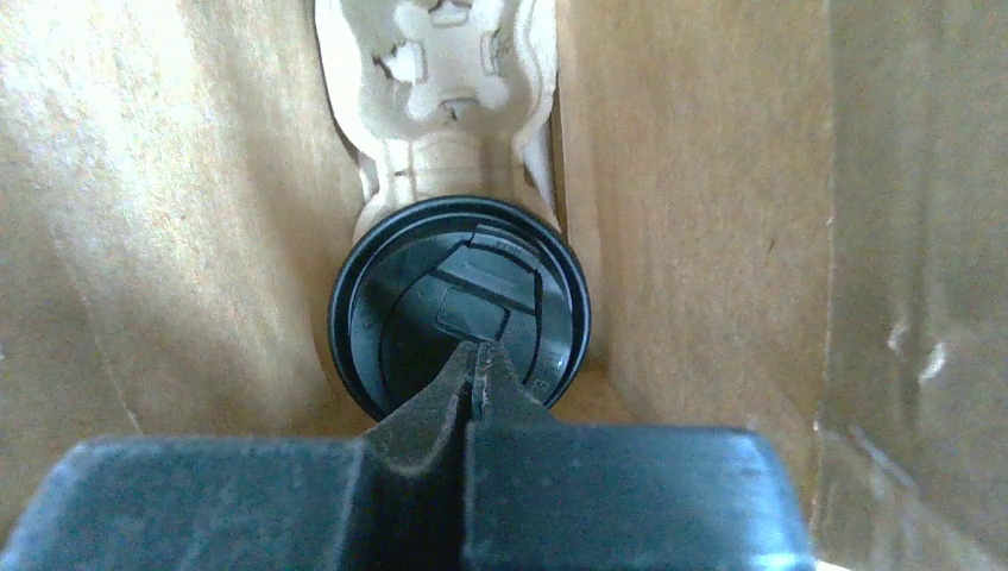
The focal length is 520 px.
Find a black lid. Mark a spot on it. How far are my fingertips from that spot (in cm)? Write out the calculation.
Where the fingertips would meet: at (477, 352), depth ≈ 14.9 cm
Black lid: at (460, 273), depth ≈ 15.5 cm
Ahead = object depth - fingertip depth = 15.5 - 14.9 = 0.6 cm
Right of the fingertips ≈ -0.5 cm
Down from the fingertips ≈ -2.3 cm
Total distance = √(ahead² + right² + down²) = √(0.6² + (-0.5)² + (-2.3)²) = 2.4 cm
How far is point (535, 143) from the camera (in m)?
0.177
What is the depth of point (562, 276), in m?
0.156
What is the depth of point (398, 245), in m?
0.156
